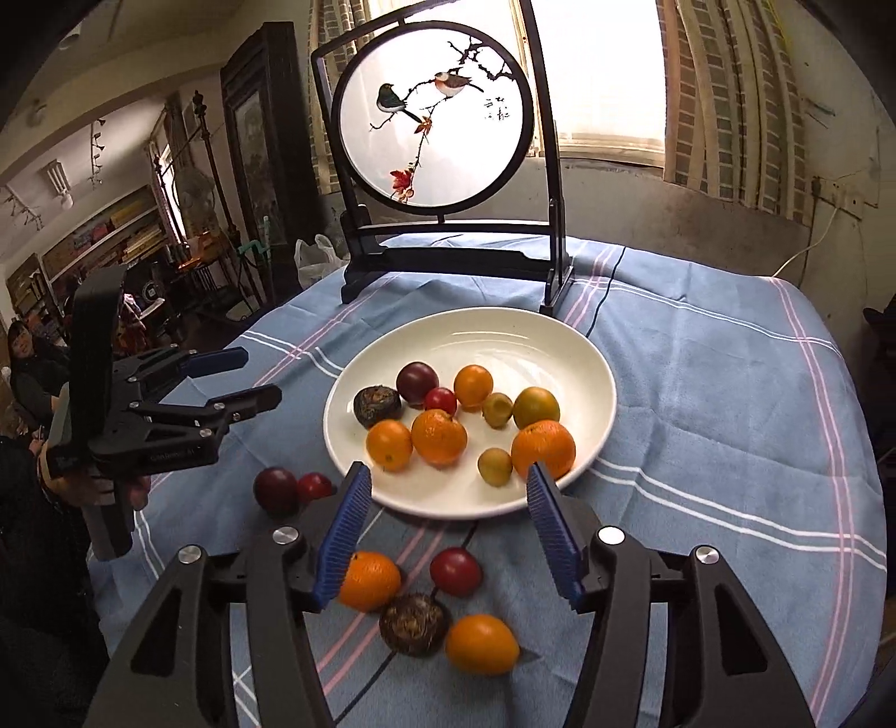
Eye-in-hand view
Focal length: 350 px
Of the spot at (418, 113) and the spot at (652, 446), the spot at (652, 446) is lower.
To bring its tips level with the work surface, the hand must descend 11.6 cm.
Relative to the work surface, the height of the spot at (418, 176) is 17.2 cm.
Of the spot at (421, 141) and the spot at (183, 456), the spot at (421, 141) is higher.
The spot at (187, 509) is 0.0 cm above the work surface.
